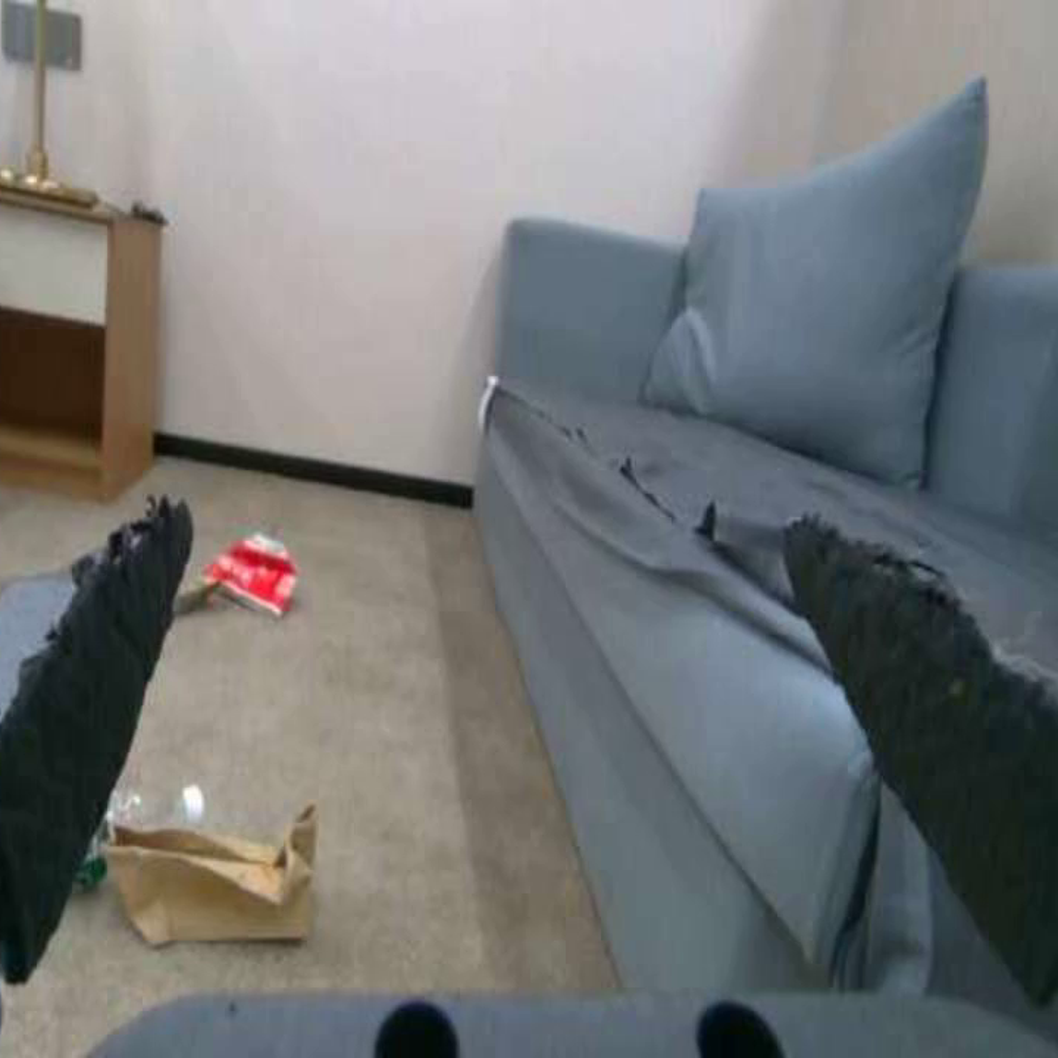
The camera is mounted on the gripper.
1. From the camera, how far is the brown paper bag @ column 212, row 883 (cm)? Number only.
60.3
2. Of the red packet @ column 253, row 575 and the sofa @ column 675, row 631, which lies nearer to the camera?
sofa
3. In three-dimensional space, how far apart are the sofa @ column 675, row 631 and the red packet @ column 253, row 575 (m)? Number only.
0.822
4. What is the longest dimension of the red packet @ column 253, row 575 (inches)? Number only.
5.8
